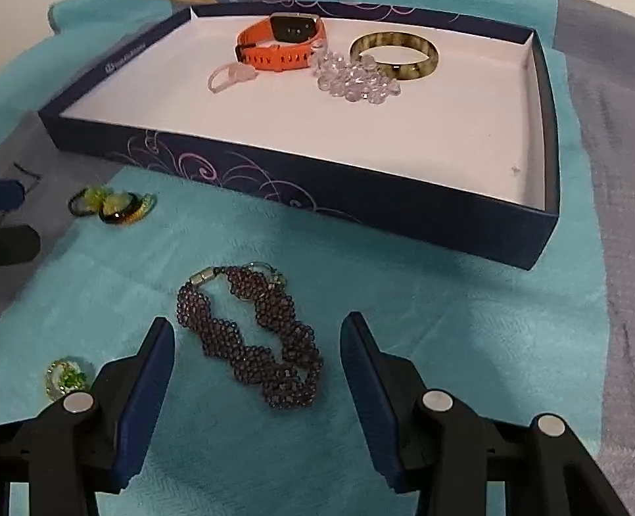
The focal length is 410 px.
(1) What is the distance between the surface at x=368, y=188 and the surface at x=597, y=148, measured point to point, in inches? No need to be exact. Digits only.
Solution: 6
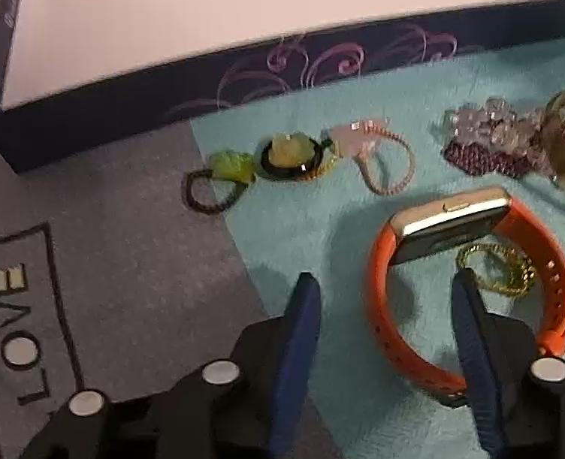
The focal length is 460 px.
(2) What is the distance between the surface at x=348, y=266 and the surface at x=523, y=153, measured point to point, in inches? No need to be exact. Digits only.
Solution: 3
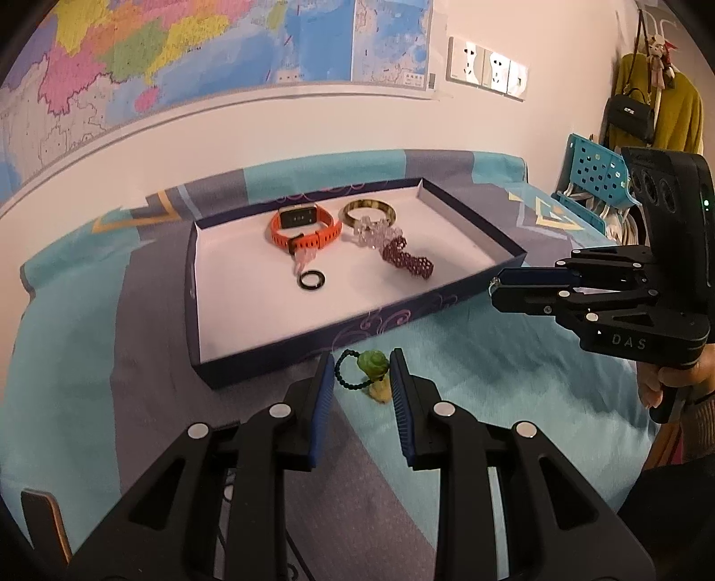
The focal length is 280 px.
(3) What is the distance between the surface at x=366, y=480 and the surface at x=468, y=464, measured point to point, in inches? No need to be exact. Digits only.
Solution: 4
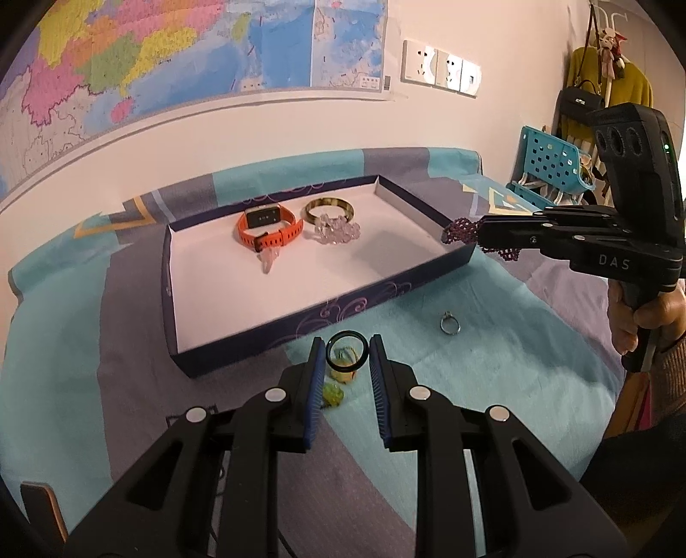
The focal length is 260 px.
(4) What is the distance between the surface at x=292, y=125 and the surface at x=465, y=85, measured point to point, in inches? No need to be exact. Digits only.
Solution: 17
